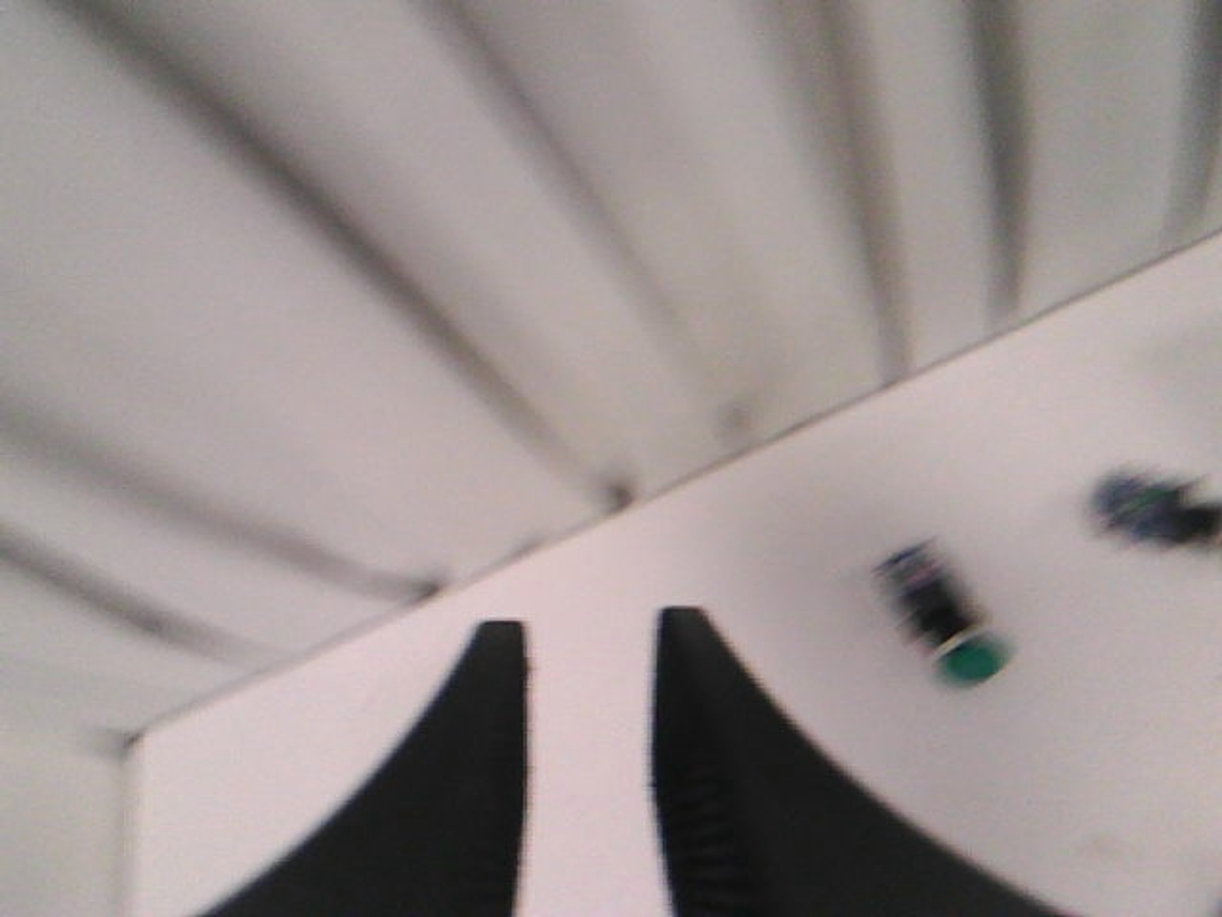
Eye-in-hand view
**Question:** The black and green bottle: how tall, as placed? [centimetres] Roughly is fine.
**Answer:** roughly 3 cm

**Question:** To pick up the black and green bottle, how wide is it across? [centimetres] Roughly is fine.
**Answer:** roughly 3 cm

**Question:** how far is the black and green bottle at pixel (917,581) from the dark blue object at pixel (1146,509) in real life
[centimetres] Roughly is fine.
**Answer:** roughly 13 cm

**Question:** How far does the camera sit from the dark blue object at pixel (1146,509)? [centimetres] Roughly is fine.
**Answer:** roughly 52 cm

